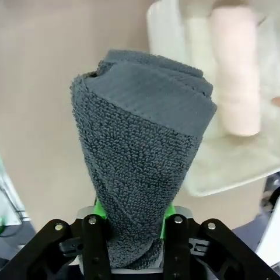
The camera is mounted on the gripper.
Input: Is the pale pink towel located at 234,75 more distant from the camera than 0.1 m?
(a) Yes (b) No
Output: (a) Yes
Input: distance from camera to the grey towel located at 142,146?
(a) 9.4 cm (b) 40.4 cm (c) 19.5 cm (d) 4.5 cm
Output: (a) 9.4 cm
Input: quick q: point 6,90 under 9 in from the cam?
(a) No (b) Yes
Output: (a) No
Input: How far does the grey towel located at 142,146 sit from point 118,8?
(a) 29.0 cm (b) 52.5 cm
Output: (a) 29.0 cm
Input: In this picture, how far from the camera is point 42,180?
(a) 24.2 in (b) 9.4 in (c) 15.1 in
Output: (c) 15.1 in
